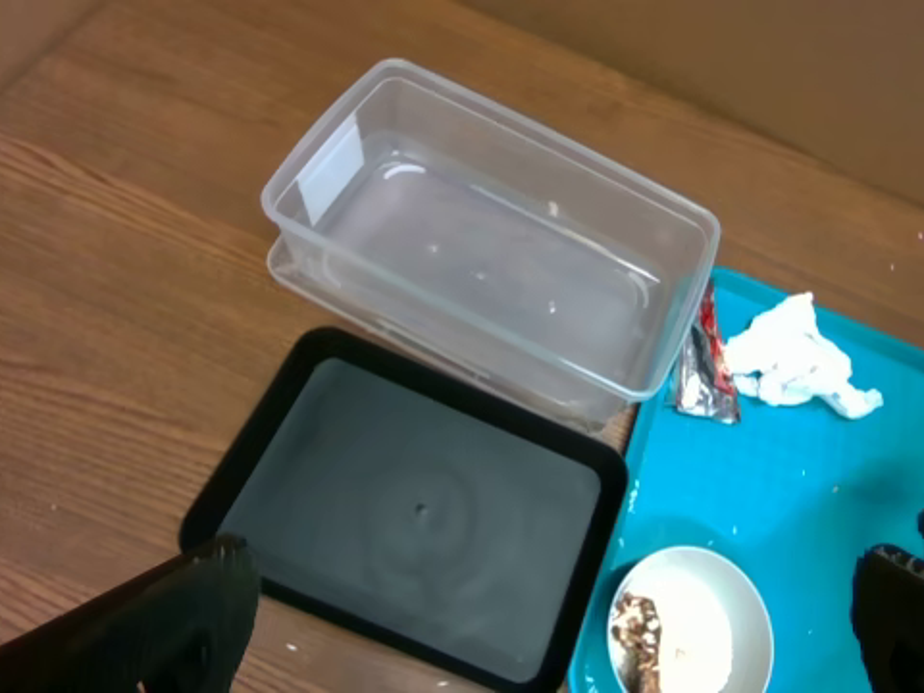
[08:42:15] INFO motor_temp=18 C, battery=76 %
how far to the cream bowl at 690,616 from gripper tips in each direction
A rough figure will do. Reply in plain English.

Travel 98 millimeters right, 310 millimeters down and 257 millimeters forward.

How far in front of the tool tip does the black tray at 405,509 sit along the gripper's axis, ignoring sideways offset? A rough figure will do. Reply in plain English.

294 millimeters forward.

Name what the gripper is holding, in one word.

Nothing.

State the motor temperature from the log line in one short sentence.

The motor temperature is 18 C.

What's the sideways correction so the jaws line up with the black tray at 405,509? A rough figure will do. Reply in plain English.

Around 114 millimeters left.

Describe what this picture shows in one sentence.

A clear plastic container and a black tray sit on a wooden table beside a blue tray holding a white bowl, a crumpled white tissue and a shiny wrapper, with dark gripper fingers at the edges.

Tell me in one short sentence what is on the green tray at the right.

The tray at the right is blue, not green, and it holds a bowl, a wrapper and a crumpled white tissue.

